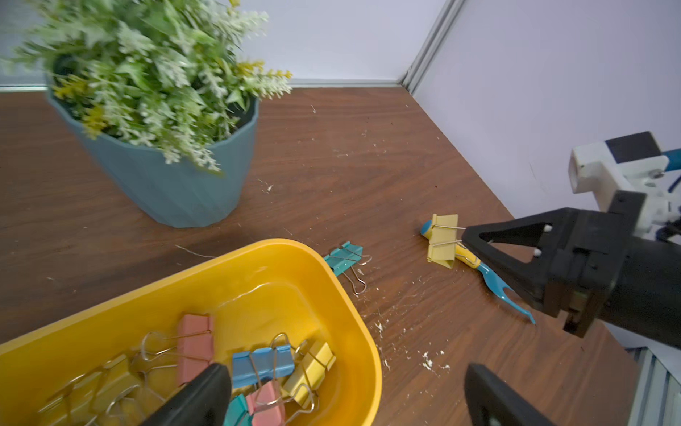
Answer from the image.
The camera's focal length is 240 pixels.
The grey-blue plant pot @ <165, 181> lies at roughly 0.19 metres from the camera.
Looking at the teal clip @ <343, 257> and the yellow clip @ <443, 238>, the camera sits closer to the yellow clip.
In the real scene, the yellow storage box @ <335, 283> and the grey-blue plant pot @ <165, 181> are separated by 0.16 metres, point to point.
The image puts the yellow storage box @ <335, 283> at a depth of 0.22 metres.
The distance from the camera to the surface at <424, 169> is 0.47 metres.
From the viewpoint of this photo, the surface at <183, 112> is 0.16 metres away.
